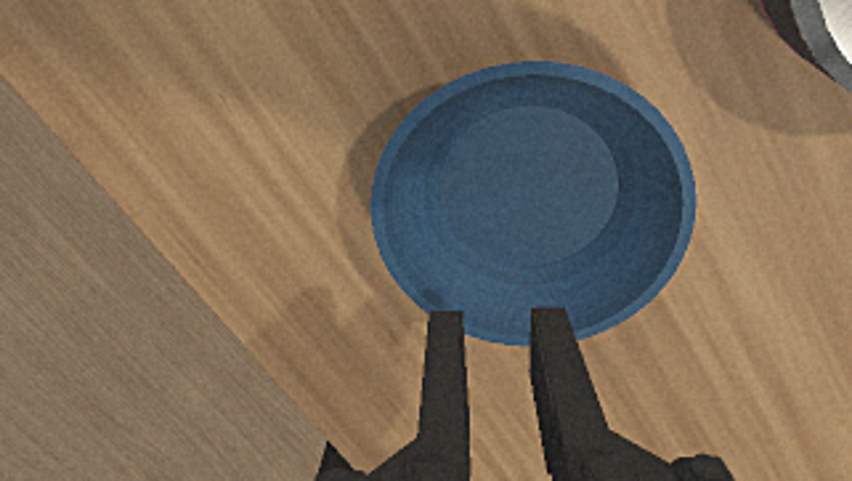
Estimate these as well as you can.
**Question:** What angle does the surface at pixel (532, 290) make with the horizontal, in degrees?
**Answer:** 49°

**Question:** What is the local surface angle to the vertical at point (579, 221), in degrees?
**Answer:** 90°

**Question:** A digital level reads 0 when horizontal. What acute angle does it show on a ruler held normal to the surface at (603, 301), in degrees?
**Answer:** 38°

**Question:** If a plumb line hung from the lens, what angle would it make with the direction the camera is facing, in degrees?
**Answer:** 31°

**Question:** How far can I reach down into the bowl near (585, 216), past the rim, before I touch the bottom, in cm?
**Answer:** 1.7 centimeters

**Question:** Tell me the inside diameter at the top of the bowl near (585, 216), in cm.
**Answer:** 7.8 centimeters

